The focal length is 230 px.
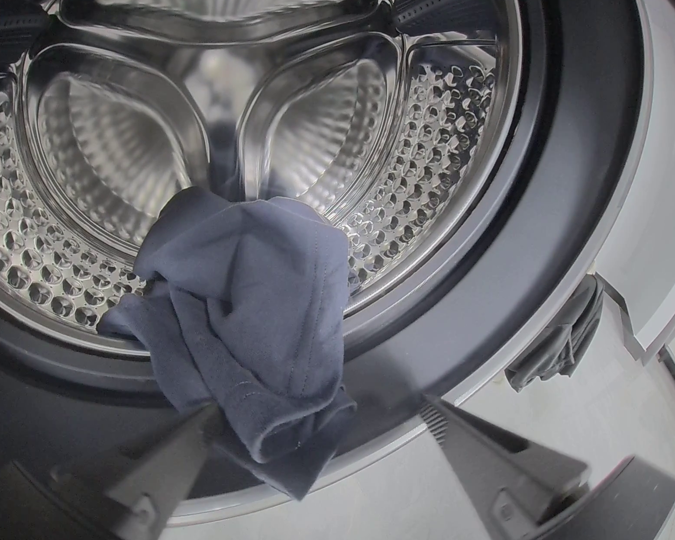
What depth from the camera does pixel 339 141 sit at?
0.303m

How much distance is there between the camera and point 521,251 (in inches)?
4.31

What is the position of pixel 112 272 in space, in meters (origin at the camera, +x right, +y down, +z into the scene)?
(-0.272, -0.002, 0.197)

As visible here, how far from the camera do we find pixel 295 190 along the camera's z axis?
1.013 ft

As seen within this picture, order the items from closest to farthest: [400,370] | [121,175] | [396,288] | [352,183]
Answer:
[400,370] → [396,288] → [121,175] → [352,183]

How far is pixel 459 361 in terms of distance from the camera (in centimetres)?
10.6

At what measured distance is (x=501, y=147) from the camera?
0.377 ft

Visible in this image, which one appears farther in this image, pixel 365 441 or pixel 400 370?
pixel 400 370

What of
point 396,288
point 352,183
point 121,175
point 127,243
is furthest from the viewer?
point 352,183

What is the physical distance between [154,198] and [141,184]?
2.5 centimetres

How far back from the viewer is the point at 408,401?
0.101 m

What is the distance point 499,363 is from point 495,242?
70 millimetres

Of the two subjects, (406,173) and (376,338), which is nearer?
(376,338)

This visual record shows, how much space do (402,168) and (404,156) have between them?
0.018 m

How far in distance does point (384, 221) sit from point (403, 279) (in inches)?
6.80

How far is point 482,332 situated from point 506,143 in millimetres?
115

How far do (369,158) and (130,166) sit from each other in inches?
12.72

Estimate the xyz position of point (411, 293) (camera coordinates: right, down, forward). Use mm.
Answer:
(48, 15, 142)

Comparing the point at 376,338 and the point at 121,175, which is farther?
the point at 121,175

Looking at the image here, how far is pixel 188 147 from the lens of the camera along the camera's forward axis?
207 mm

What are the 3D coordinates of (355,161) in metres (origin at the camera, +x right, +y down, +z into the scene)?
(0.029, -0.166, 0.330)

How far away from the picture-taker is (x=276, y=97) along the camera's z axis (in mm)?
217

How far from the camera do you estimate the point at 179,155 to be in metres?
0.208
